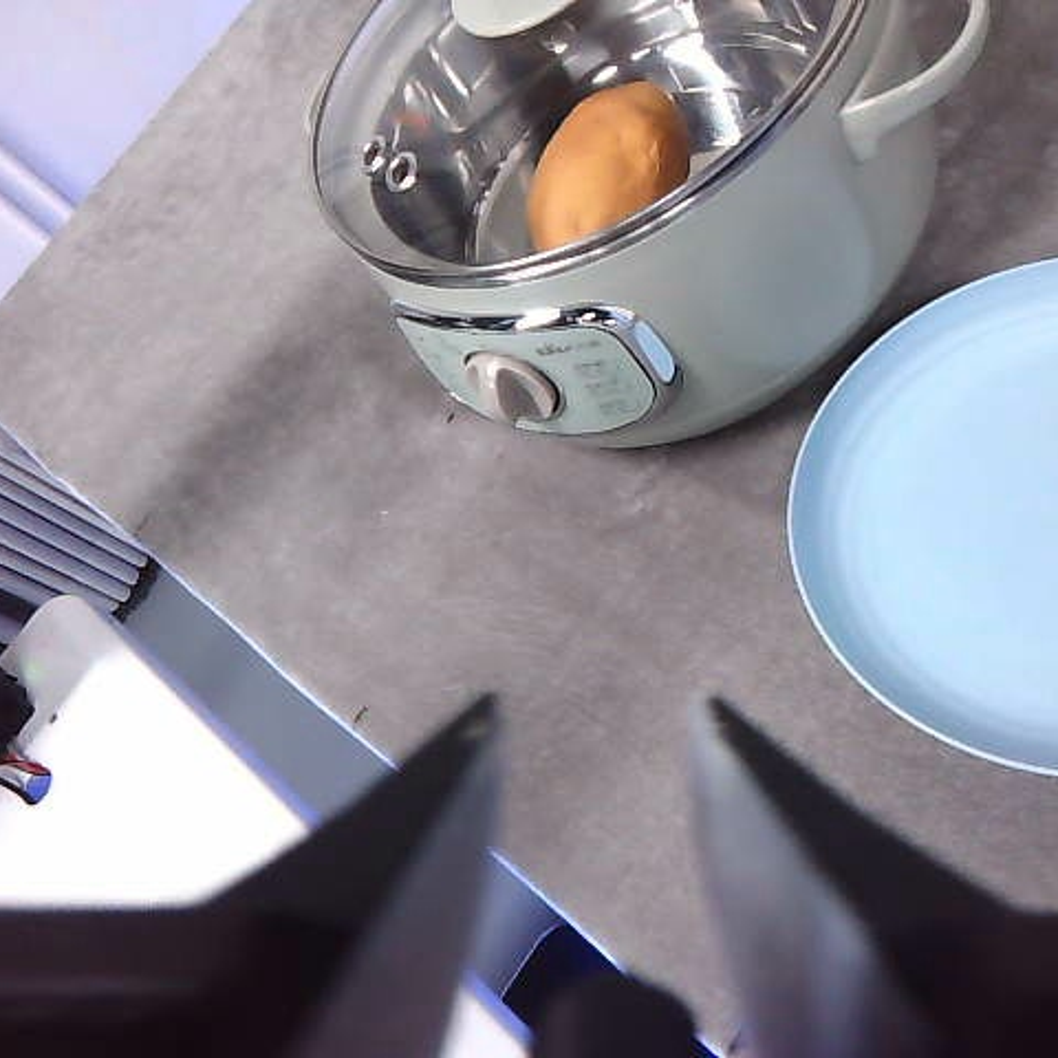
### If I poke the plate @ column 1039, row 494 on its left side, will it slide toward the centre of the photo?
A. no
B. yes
A. no

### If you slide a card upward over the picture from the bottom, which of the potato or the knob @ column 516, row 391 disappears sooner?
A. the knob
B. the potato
A. the knob

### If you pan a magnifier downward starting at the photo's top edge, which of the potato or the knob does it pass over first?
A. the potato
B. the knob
A. the potato

